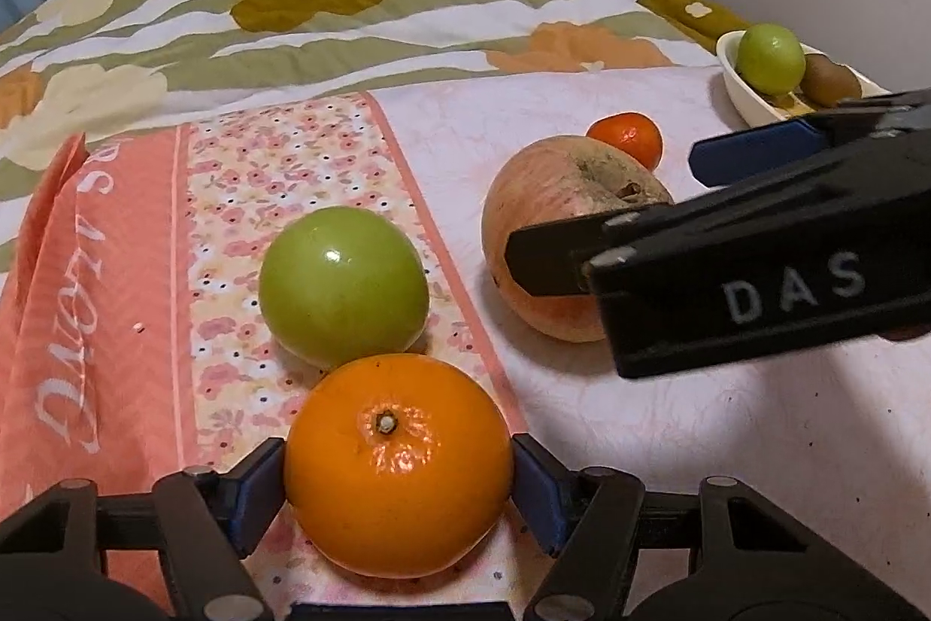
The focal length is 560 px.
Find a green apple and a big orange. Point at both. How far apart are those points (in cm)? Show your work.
Green apple: at (344, 284), depth ≈ 16.7 cm
Big orange: at (398, 464), depth ≈ 12.2 cm
Offset in the image plane ≈ 4.6 cm
Depth offset = 16.7 − 12.2 = 4.5 cm
Distance = √(offset in the image plane² + depth offset²) = √(4.6² + 4.5²) = 6.4 cm
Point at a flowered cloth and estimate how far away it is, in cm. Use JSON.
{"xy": [289, 174], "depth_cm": 26.6}
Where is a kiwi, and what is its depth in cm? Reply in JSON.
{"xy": [828, 78], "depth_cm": 29.1}
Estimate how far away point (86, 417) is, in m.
0.16
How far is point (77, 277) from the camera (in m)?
0.20
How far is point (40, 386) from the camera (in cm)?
14.7
